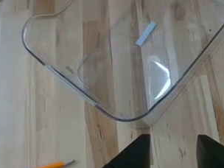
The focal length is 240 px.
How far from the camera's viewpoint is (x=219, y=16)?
0.35 metres

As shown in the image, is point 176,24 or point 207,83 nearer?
point 207,83

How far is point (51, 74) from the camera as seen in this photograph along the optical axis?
0.38m

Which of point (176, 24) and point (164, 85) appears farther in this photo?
point (176, 24)

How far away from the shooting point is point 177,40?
352 millimetres

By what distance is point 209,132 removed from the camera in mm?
293

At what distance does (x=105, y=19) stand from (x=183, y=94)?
6.81 inches

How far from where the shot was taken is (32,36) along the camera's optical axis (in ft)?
1.36

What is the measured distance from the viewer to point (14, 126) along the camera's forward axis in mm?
364

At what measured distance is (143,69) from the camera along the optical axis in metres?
0.35

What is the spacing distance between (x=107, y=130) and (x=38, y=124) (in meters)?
0.10

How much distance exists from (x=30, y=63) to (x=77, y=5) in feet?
0.40

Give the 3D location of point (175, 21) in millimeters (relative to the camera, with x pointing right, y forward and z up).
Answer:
(97, 365, 97)

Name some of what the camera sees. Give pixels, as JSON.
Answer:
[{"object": "clear bin", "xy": [133, 114]}]

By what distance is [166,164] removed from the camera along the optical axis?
29.2 centimetres

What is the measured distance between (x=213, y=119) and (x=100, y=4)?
0.844 feet

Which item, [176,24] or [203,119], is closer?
[203,119]

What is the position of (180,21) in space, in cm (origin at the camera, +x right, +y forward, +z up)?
(10.6, 36.3, 9.7)
